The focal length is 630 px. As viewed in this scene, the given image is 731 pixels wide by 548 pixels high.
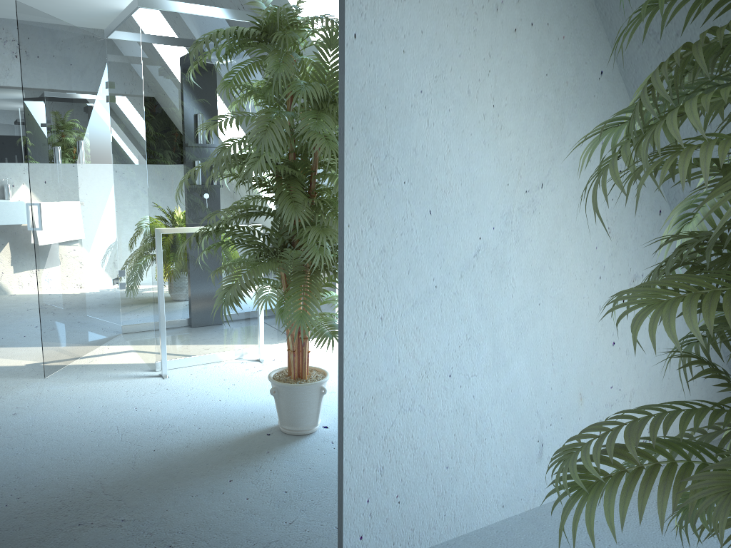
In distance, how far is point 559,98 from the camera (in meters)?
2.05

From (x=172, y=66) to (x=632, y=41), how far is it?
1485 mm

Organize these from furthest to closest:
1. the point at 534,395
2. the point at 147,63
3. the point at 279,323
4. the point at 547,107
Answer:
the point at 534,395 → the point at 547,107 → the point at 279,323 → the point at 147,63

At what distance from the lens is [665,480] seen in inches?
38.9

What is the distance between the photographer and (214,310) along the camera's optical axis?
156 centimetres

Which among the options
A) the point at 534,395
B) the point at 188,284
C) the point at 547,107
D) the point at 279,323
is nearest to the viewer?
the point at 188,284

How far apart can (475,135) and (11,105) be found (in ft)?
3.98

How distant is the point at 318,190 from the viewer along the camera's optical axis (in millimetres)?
1665

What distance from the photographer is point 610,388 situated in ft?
7.93

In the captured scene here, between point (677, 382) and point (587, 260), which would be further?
point (677, 382)

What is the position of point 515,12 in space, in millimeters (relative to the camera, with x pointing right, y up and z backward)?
(452, 788, -1906)

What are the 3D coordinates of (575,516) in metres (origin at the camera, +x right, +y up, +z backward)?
(0.33, -0.38, -1.00)

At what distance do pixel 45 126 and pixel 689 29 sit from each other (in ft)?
5.88

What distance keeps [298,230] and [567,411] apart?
4.18 feet

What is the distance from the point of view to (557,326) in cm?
221

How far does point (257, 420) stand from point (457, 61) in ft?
3.77

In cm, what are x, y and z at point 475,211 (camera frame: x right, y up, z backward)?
(34, 19, -194)

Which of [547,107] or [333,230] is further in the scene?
[547,107]

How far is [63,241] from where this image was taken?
1362 millimetres

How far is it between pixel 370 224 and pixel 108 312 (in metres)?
0.71

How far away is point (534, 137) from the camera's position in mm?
2019

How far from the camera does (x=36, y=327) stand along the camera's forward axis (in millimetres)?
1359
